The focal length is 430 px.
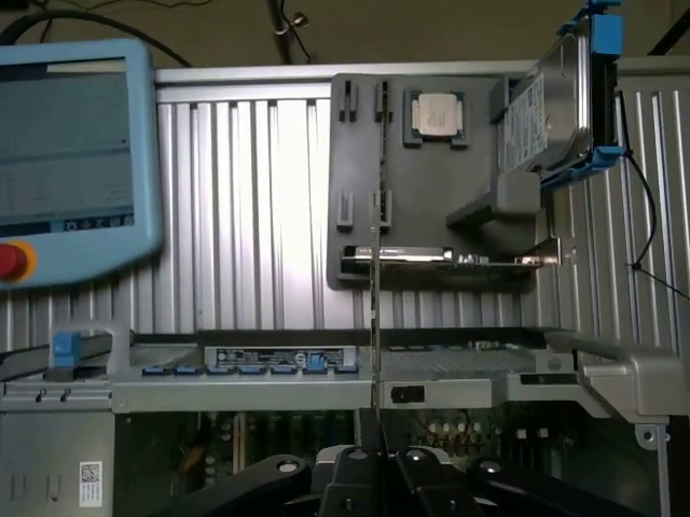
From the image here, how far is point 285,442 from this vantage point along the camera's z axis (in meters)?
0.39

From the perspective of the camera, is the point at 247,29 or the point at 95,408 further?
the point at 247,29

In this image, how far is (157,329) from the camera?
41.1 cm

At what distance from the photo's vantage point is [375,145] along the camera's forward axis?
0.42 metres

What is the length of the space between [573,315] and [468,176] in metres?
0.17

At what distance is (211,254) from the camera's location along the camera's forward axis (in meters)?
0.42

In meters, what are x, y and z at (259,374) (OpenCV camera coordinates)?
(-0.054, 0.070, 0.269)

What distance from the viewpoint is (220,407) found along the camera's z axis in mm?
245

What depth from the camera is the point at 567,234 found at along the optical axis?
0.43 metres

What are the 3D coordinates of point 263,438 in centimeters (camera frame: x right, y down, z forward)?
(-7.4, 16.2, 38.9)

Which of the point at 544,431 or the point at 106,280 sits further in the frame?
the point at 106,280

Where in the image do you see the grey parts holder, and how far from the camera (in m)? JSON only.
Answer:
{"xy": [361, 163], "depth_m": 0.423}

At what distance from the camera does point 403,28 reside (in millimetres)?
1301

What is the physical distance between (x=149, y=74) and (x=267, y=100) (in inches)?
4.46

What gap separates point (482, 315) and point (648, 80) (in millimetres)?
308

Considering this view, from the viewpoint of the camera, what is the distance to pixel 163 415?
0.32 meters

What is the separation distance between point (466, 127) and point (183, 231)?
0.30m

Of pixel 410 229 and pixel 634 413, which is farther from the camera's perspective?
pixel 410 229
